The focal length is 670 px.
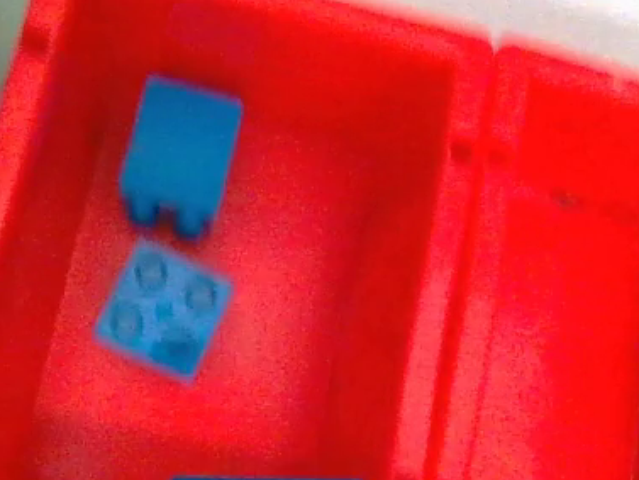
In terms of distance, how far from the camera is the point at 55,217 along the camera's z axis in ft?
0.626

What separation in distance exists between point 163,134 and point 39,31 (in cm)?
5.2

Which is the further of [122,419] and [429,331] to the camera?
[122,419]

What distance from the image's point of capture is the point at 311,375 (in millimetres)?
232

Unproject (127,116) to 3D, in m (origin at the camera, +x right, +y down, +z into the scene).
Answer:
(-0.068, -0.044, 0.236)

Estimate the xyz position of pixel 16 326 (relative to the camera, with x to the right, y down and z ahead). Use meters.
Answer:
(-0.082, 0.023, 0.174)

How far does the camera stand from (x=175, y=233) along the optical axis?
22.7 centimetres

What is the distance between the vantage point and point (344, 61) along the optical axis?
0.195 metres

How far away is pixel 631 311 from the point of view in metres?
0.263

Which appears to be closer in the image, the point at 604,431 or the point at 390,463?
the point at 390,463

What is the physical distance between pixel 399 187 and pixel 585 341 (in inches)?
4.05

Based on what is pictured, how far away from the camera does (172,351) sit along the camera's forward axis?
186 millimetres

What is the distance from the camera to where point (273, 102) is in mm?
226

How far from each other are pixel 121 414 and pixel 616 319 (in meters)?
0.187

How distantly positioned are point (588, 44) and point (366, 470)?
205mm

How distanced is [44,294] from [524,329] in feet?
0.558

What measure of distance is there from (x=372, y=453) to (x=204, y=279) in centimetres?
6.7

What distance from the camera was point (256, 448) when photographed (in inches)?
8.80

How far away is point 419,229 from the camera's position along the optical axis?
0.183 metres

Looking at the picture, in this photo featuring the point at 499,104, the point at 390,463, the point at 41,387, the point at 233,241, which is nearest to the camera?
the point at 390,463

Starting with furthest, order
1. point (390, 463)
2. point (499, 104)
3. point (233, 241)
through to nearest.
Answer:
point (233, 241)
point (499, 104)
point (390, 463)

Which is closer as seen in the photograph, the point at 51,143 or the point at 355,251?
the point at 51,143

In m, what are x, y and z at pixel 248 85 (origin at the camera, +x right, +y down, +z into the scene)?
(-0.023, -0.049, 0.217)
